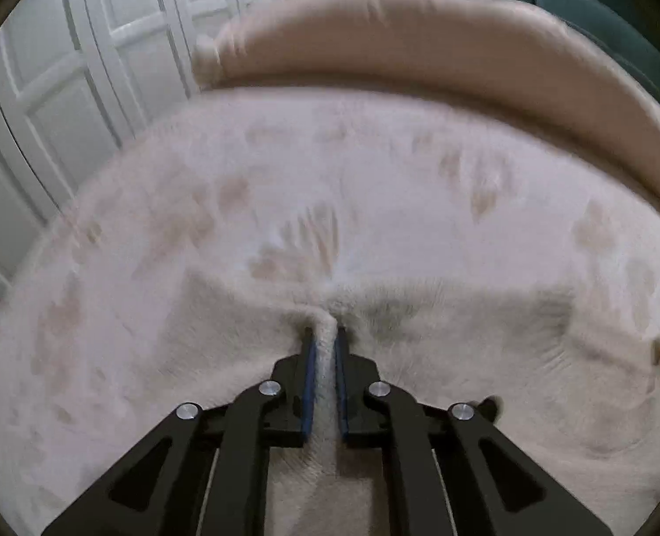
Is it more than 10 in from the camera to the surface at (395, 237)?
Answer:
No
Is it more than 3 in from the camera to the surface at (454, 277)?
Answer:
Yes
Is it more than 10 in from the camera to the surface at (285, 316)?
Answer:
No
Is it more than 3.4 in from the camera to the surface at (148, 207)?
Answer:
Yes
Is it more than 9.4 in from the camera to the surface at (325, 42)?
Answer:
Yes
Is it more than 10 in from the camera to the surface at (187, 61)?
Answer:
Yes
